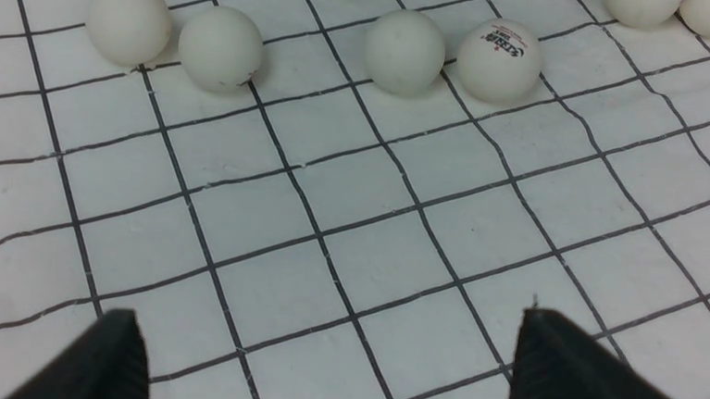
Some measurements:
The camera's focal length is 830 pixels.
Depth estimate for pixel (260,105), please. Around 40.6 centimeters.
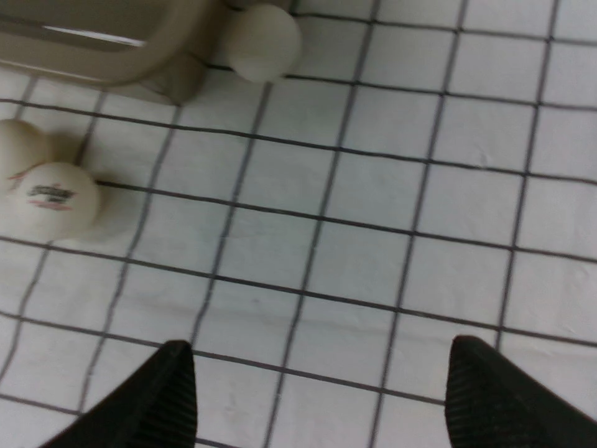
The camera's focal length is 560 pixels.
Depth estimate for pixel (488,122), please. Around 31.7 centimeters.
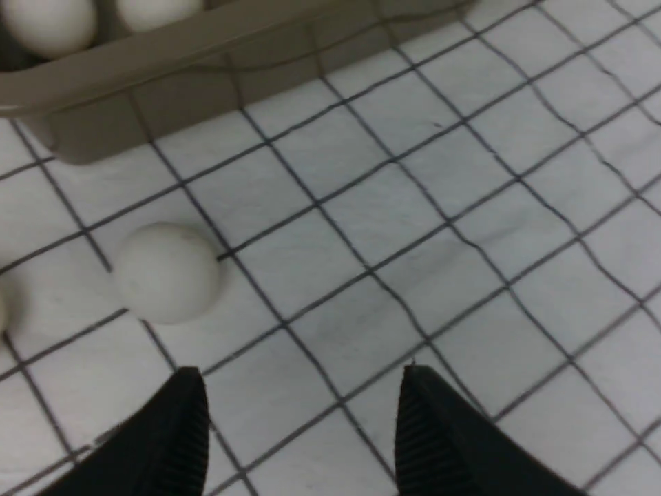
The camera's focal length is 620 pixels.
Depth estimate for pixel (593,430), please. Around 27.6 centimeters.
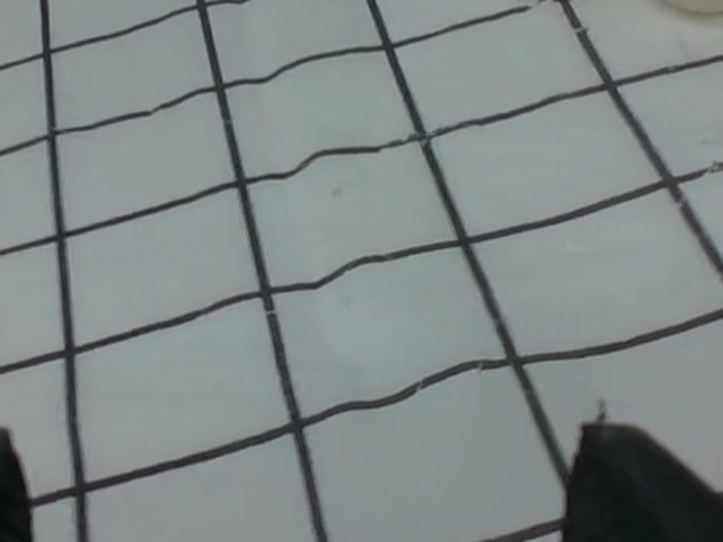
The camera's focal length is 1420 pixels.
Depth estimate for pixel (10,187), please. Around 37.2 centimeters.
